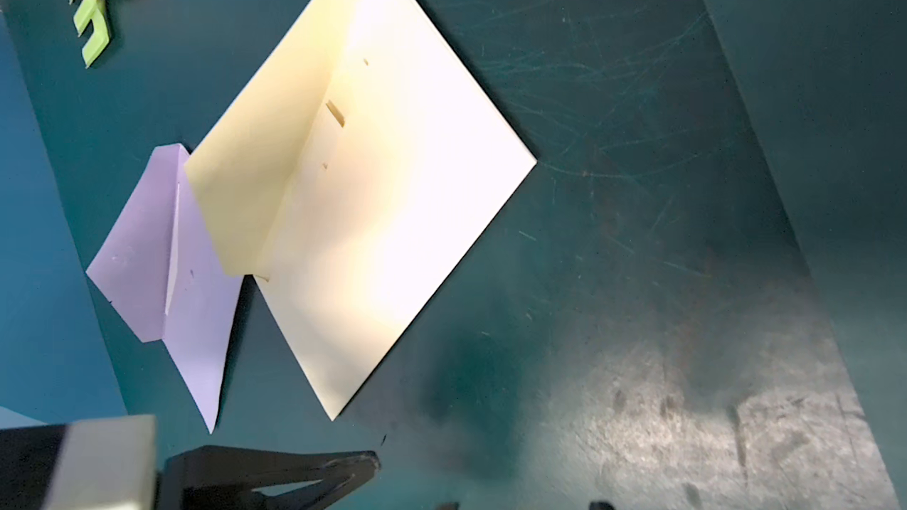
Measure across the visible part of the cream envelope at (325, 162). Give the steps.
Actual size: about 12.3 cm
Edge pixels: (239, 94), (455, 264)
Size in the image = sqrt((455 - 239)^2 + (264 - 94)^2) = 275 px
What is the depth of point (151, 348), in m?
0.503
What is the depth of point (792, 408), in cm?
14.5
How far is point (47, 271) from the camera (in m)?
0.589
